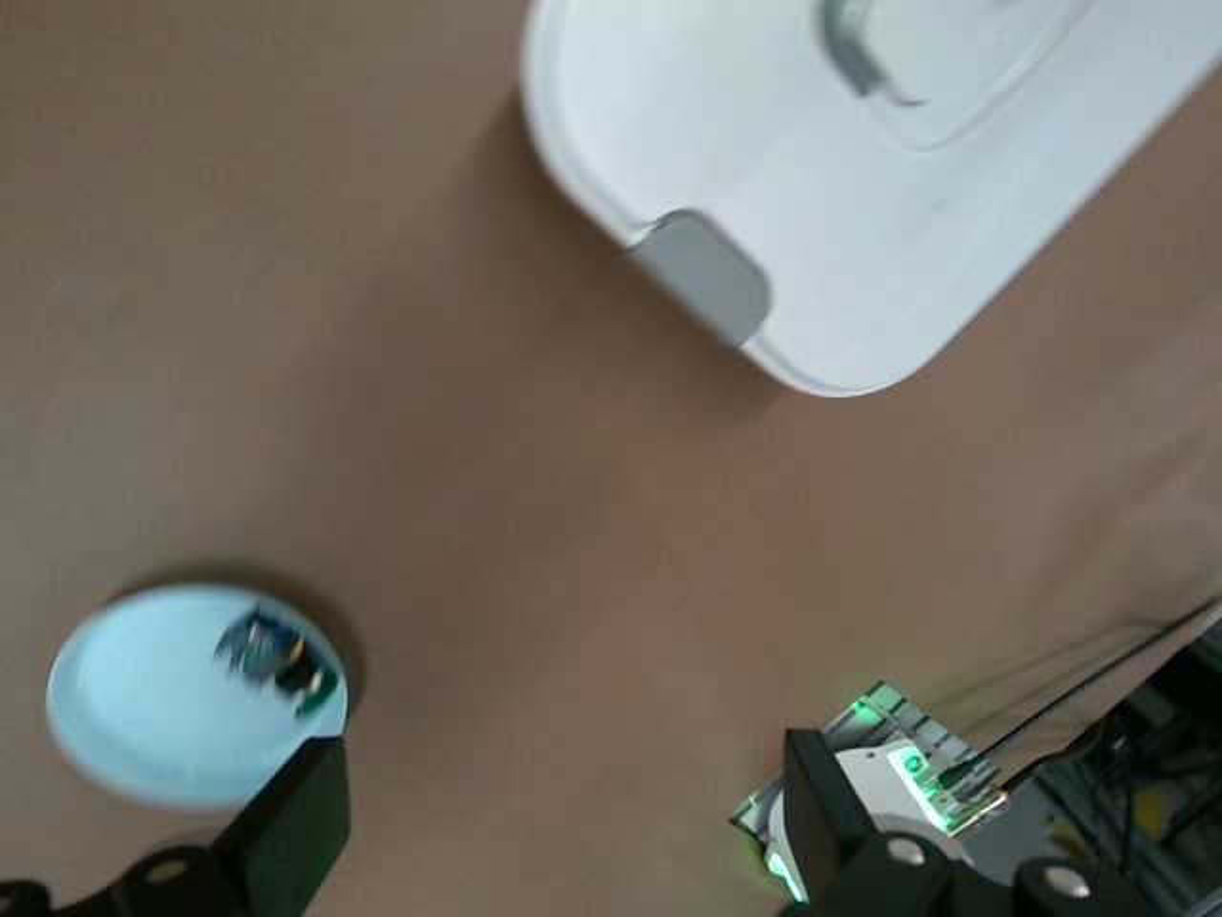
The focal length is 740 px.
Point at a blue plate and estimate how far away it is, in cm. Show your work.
Position in the image: (149, 715)
Edge pixels: (85, 772), (298, 613)
Size in the image = √((298 − 85)² + (772 − 613)²) = 266 px
Actual size ≈ 18.7 cm
Depth = focal length × actual size ÷ size in the image = 740 × 18.7 ÷ 266 = 52.0 cm
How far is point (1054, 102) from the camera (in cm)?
31.7
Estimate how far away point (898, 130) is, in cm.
31.2
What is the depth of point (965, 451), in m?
0.572
